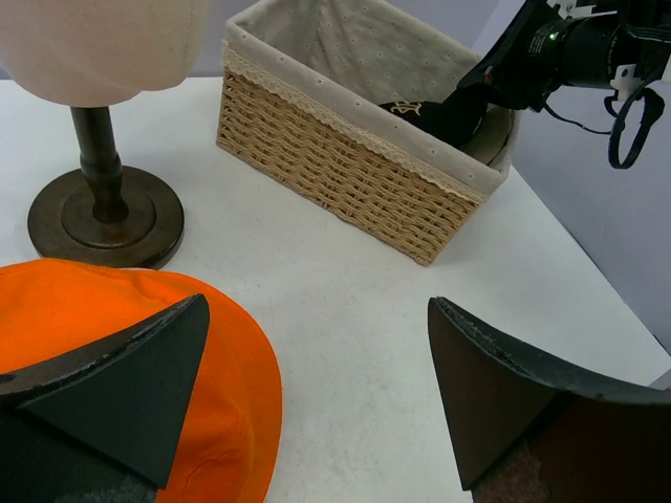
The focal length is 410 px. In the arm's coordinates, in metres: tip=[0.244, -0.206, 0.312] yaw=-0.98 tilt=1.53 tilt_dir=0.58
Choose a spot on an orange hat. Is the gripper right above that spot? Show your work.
Orange hat: pixel (59, 306)
Spot straight below the gripper: (249, 423)
Gap right in the picture ≈ -0.098 m
Gap up in the picture ≈ 0.007 m
Picture right, in the arm's axes = (cos(yaw), sin(yaw)) = (cos(-0.98), sin(-0.98)) = (0.557, -0.830)
Picture up, in the arm's axes = (-sin(yaw), cos(yaw)) = (0.830, 0.557)
Move = gap right × picture right + gap up × picture up = -0.098 × (0.557, -0.830) + 0.007 × (0.830, 0.557) = (-0.049, 0.085) m
New position = tip + move = (0.244, -0.206) + (-0.049, 0.085) = (0.195, -0.121) m
Length of the move = √((-0.049)² + 0.085²) = 0.098 m
Lined up (within 0.02 m)? 0.098 ≥ 0.02, so no
